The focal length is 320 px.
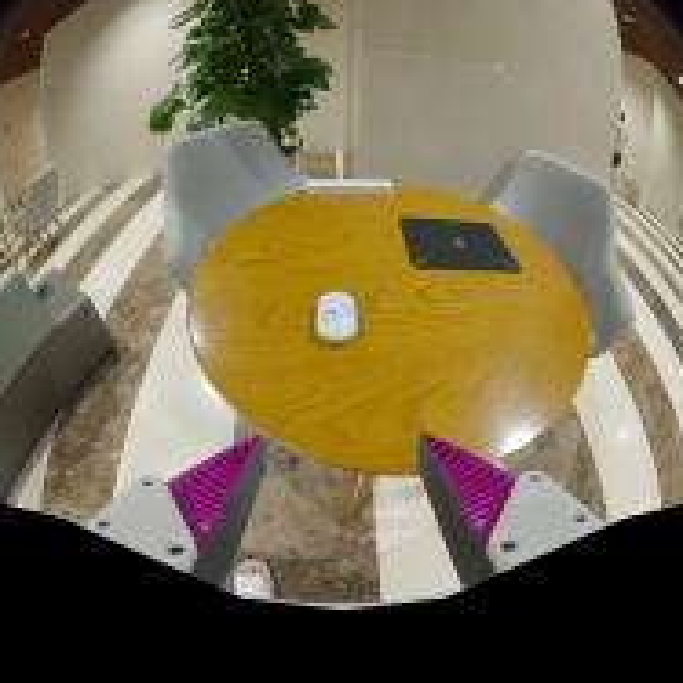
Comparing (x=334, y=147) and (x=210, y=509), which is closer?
(x=210, y=509)

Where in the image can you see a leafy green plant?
[253,42]

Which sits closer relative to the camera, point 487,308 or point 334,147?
point 487,308

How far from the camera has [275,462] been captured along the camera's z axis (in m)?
1.149

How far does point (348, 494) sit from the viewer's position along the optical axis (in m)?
0.807

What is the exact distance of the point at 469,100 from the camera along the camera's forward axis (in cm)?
92.7

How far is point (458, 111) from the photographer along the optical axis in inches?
38.17

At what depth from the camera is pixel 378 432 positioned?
381mm

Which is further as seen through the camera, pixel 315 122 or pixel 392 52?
pixel 315 122

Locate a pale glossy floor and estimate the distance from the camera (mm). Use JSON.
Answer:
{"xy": [136, 425], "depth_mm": 1160}

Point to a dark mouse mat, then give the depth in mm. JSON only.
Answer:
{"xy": [458, 246], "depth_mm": 639}

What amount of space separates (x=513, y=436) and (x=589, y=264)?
3.704 ft

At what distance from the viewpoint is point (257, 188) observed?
4.151ft

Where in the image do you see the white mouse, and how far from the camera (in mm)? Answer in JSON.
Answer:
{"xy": [337, 315], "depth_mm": 475}

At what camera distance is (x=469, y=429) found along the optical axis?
37.8 cm

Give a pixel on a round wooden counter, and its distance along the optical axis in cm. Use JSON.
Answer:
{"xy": [264, 388], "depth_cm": 42.1}

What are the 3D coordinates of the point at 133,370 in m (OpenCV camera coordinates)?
(-1.038, 0.163, 1.347)

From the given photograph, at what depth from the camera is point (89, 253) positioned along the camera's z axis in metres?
2.065

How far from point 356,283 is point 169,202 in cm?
98.9

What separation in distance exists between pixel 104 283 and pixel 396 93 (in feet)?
7.132

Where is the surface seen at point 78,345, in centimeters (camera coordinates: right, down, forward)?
(-124.8, 4.4, 112.3)

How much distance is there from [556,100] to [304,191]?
1.272 metres
